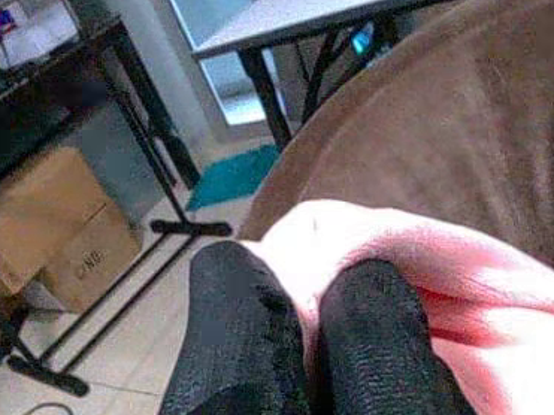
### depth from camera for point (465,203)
Estimated at 601 mm.

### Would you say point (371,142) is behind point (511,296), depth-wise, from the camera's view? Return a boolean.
true

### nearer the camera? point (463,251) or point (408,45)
Pretty sure it's point (463,251).

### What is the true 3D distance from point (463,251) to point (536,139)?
Best guess: 525 mm.

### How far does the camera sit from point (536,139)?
Maybe 579 mm.

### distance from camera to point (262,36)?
That's 893 mm.

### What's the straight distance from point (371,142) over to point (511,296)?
517 mm

